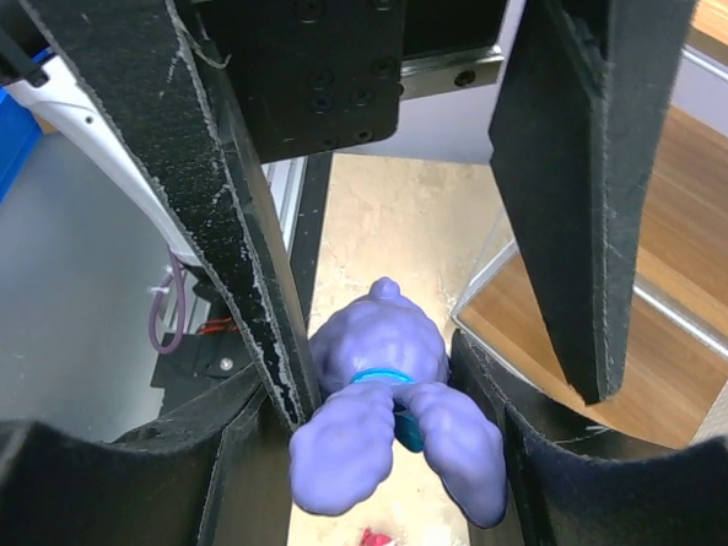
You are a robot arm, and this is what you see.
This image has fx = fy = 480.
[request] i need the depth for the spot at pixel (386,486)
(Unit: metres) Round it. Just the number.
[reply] 0.51
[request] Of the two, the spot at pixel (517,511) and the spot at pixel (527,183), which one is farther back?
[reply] spot at pixel (527,183)
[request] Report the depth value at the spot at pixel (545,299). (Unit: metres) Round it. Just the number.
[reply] 0.11
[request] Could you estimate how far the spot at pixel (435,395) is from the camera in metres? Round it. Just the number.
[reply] 0.09
